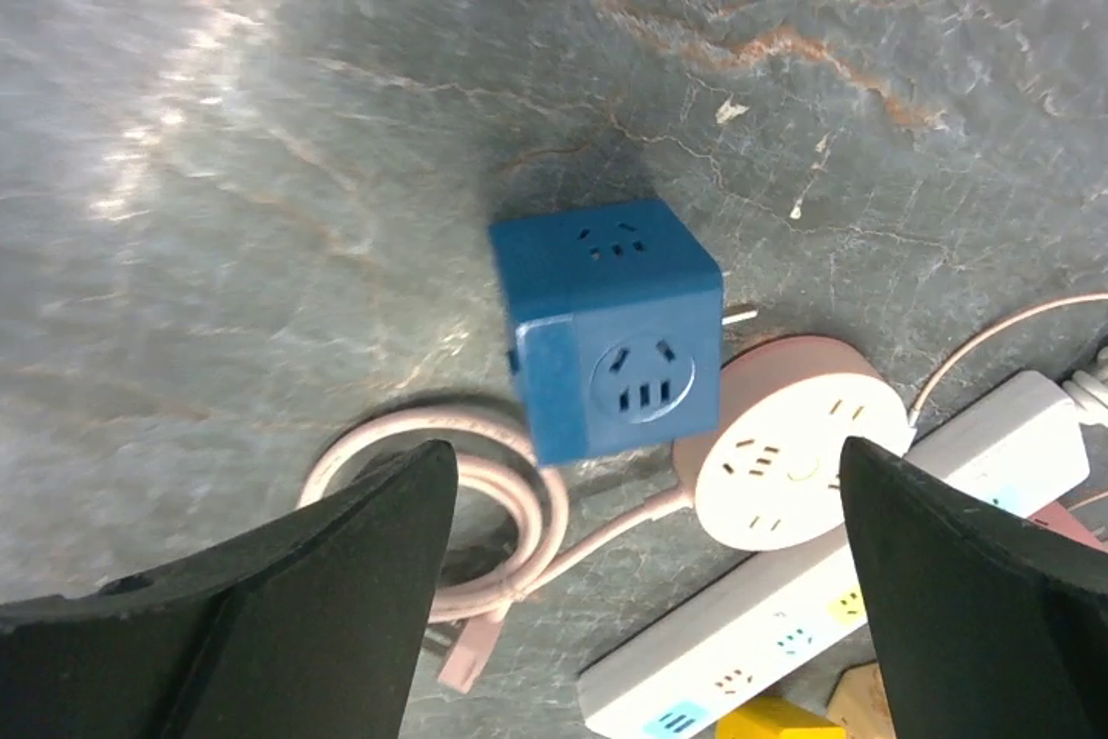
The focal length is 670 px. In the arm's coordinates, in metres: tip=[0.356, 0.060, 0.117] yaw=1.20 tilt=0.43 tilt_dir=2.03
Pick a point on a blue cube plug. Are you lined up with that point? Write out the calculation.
Blue cube plug: at (608, 276)
Going straight down, the gripper lands at: (600, 360)
Offset right in the picture ≈ 0.006 m
Offset up in the picture ≈ 0.020 m
Picture right, in the arm's axes = (cos(yaw), sin(yaw)) = (cos(1.20), sin(1.20)) = (0.362, 0.932)
Picture up, in the arm's axes = (-sin(yaw), cos(yaw)) = (-0.932, 0.362)
Move = offset right · picture right + offset up · picture up = 0.006 · (0.362, 0.932) + 0.020 · (-0.932, 0.362) = (-0.016, 0.013) m
Goal = tip + move = (0.356, 0.060) + (-0.016, 0.013) = (0.340, 0.073) m
Distance to move = √((-0.016)² + 0.013²) = 0.021 m
Lined up (within 0.02 m)? 0.021 ≥ 0.02, so no
